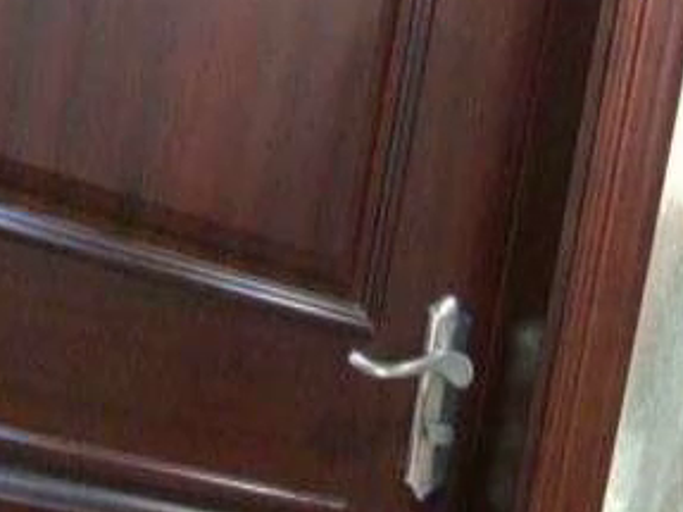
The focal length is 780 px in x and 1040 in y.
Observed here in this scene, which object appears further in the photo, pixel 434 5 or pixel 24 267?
pixel 434 5

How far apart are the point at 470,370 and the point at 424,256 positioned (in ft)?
0.303

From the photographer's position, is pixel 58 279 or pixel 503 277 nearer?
pixel 58 279

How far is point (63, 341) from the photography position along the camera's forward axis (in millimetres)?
667

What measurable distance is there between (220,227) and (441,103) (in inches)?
8.86

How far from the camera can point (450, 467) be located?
74.5cm

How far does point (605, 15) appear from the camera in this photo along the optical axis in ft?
2.270

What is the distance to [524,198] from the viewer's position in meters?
0.743

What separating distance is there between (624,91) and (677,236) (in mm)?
114

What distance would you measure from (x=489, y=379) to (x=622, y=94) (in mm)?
224

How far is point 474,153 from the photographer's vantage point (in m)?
0.753

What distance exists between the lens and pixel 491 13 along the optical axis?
2.469 ft

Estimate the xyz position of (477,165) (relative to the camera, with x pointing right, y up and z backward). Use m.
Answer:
(0.131, 0.064, -0.754)

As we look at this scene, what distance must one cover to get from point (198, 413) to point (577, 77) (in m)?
0.408

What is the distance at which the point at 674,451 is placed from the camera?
702mm

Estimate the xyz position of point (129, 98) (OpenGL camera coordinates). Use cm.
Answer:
(-18.0, 9.9, -67.8)

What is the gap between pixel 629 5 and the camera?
0.679m

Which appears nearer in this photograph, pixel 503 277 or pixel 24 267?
pixel 24 267

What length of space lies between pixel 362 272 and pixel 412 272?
0.161 ft

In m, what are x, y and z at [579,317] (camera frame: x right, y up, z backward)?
(0.205, -0.040, -0.662)

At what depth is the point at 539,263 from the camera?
2.330ft
